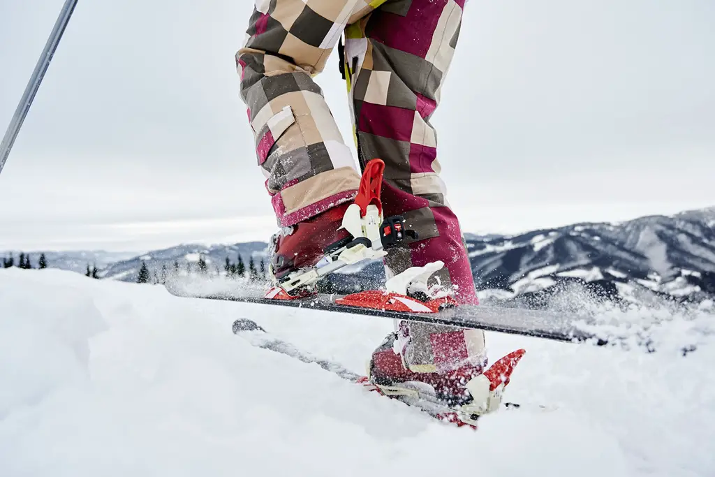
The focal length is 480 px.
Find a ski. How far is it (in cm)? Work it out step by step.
Location: (444, 316)
Edges: (169, 288), (605, 341)
Apparent size = √((605 - 169)² + (341 - 288)²) = 439 px
Actual size ≈ 101.2 cm
Distance = focal length × actual size / apparent size = 480 × 101.2 / 439 = 110.7 cm
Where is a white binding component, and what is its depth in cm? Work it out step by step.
Location: (345, 254)
Edges: (287, 291), (381, 216)
Apparent size = √((381 - 287)² + (291 - 216)²) = 120 px
Actual size ≈ 31.0 cm
Distance = focal length × actual size / apparent size = 480 × 31.0 / 120 = 124.0 cm
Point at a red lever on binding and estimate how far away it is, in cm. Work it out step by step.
Location: (371, 186)
Edges: (364, 214), (376, 158)
Apparent size = √((376 - 364)² + (214 - 158)²) = 57 px
Actual size ≈ 14.3 cm
Distance = focal length × actual size / apparent size = 480 × 14.3 / 57 = 120.4 cm
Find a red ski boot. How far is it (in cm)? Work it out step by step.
Location: (445, 387)
Edges: (363, 380), (502, 391)
Apparent size = √((502 - 363)² + (391 - 380)²) = 139 px
Actual size ≈ 37.2 cm
Distance = focal length × actual size / apparent size = 480 × 37.2 / 139 = 128.5 cm
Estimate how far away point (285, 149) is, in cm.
125.3
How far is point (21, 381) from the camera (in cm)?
89.2
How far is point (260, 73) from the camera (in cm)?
126.7
